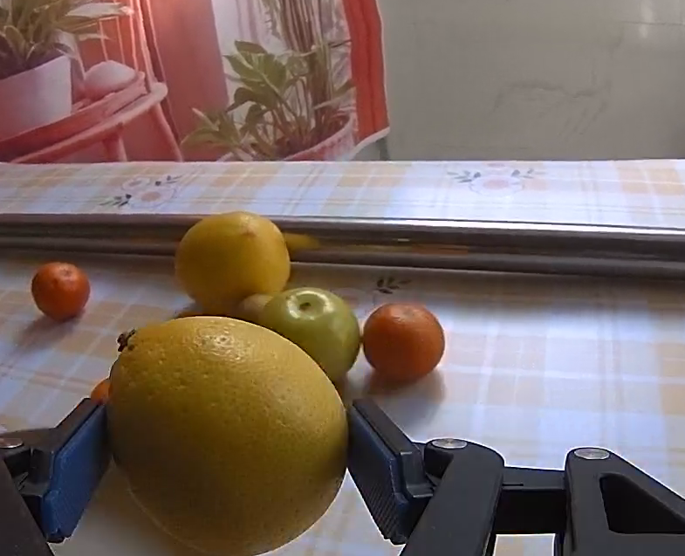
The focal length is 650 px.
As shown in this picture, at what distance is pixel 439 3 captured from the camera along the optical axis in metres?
1.294

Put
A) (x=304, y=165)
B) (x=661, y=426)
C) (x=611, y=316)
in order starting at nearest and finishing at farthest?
(x=661, y=426), (x=611, y=316), (x=304, y=165)

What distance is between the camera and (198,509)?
110mm

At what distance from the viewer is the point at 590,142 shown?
1388mm

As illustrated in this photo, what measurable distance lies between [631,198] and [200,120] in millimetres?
764

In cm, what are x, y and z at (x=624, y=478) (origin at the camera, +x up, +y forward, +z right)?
(-2.8, 8.3, 4.1)

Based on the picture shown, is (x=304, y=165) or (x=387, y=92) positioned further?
(x=387, y=92)

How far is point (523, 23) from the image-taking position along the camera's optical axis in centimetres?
128.0

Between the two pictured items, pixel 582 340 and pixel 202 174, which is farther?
pixel 202 174

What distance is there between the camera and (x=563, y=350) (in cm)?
30.2

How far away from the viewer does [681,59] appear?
4.058 ft

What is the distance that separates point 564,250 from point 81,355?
0.884 feet

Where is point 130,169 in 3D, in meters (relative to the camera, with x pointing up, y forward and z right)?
(0.100, 0.572, -0.194)

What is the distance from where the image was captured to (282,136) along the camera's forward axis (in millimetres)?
1136

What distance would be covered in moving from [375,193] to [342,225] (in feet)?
0.335

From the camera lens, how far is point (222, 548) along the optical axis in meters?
0.117

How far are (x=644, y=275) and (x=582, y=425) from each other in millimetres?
110
